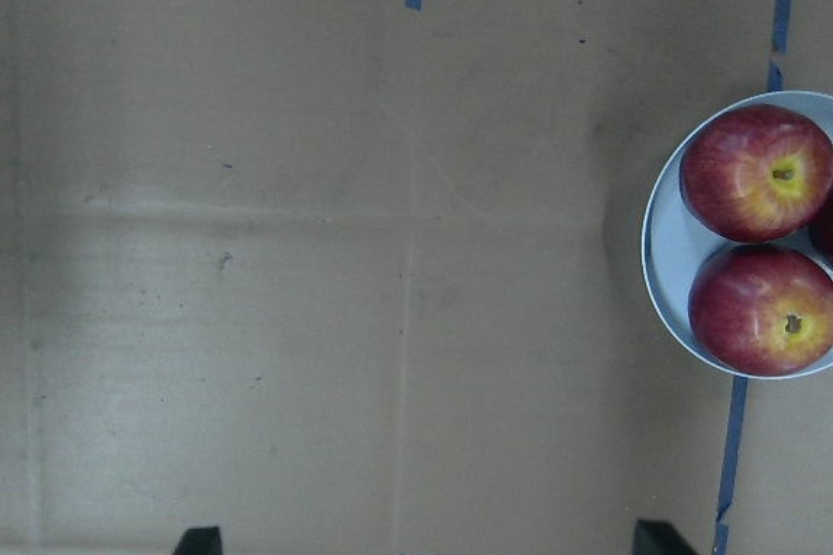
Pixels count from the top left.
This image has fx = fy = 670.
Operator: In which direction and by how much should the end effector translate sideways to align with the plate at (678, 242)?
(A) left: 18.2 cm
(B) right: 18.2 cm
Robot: B
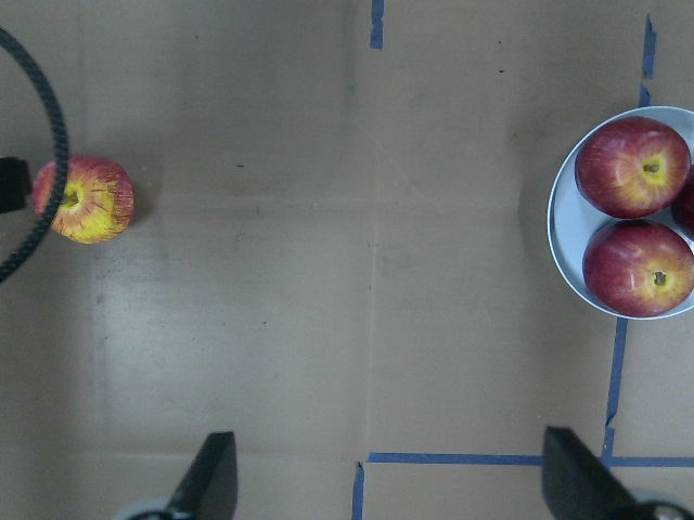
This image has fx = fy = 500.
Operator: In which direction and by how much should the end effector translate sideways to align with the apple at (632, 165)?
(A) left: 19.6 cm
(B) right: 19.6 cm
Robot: B
